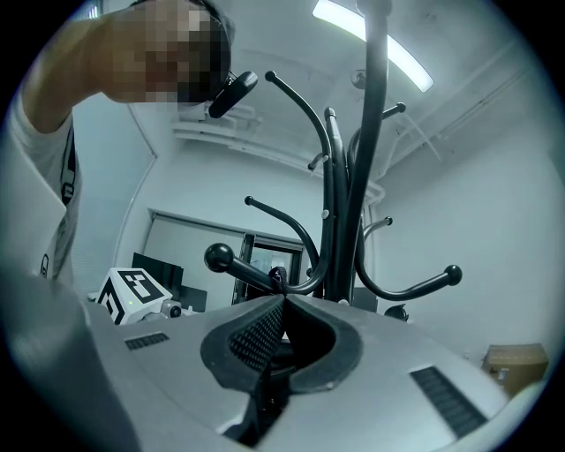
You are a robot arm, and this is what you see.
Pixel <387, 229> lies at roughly two hundred three centimetres from the camera.
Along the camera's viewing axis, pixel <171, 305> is thirteen centimetres out.
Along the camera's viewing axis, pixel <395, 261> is one hundred seventy-seven centimetres out.
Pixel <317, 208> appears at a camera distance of two hundred two centimetres.
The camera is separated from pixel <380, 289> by twelve centimetres.
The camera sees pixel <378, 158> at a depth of two hundred fourteen centimetres.
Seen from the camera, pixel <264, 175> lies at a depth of one hundred eighty-eight centimetres.
